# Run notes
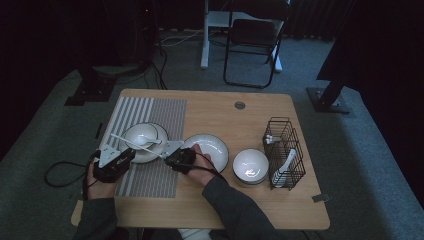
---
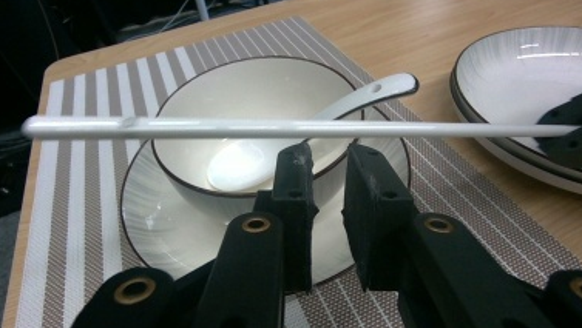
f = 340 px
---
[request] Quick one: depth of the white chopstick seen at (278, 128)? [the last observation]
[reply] Estimated at 11.2 cm.
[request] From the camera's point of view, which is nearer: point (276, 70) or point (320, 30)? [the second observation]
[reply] Point (276, 70) is nearer the lens.
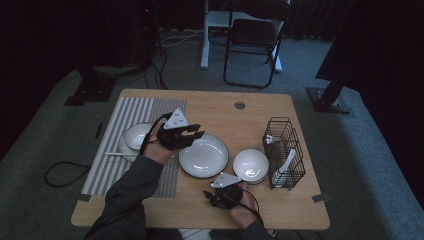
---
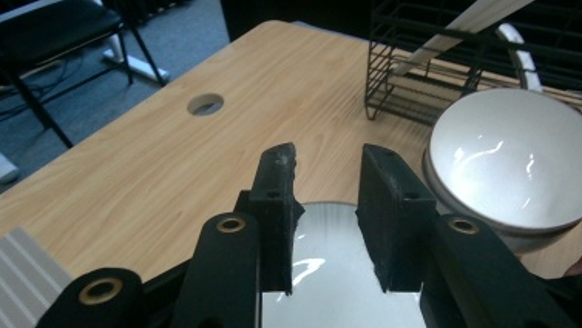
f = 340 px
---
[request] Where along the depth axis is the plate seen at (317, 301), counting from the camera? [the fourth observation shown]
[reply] That's 25.4 cm.
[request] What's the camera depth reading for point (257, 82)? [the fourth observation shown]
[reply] 47.8 cm or so.
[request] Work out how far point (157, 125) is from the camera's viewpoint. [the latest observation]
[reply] 42.9 cm or so.
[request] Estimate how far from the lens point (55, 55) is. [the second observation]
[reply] About 113.0 cm.
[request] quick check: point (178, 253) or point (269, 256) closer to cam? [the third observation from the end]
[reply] Going with point (269, 256).
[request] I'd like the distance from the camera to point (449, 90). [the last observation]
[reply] 42.1 cm, roughly.
